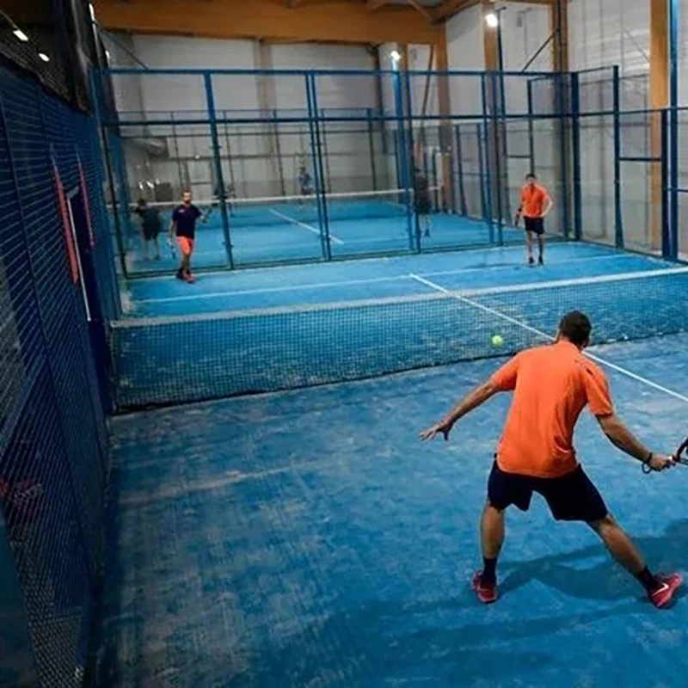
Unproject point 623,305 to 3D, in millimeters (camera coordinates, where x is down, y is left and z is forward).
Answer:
(-576, -4216, 11586)

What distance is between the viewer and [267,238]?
2348 cm

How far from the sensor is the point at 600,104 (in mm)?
18047

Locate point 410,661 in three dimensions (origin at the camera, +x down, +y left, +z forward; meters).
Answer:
(1.65, -0.35, 3.99)

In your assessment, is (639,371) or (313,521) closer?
(313,521)

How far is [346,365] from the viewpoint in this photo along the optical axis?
935cm

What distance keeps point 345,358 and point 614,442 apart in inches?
232

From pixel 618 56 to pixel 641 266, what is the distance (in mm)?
5483

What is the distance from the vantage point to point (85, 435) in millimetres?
5477

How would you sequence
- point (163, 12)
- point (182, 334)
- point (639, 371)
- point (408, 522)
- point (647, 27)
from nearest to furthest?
point (408, 522), point (639, 371), point (182, 334), point (647, 27), point (163, 12)

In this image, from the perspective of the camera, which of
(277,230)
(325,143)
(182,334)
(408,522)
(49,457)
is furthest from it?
(325,143)

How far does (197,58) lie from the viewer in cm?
3061

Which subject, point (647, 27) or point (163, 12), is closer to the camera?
point (647, 27)

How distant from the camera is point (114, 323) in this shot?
911cm

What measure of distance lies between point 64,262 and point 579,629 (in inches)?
177

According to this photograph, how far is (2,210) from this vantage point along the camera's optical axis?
3.63 m

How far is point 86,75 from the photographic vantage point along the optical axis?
12531mm

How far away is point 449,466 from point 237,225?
2257 cm

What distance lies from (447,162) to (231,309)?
15.2 m

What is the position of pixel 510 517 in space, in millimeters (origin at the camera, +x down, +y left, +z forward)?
(1221, -1172, 5418)

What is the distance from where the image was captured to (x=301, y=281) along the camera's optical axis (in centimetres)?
1543

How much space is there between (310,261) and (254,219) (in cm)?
1245

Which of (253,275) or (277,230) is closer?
(253,275)
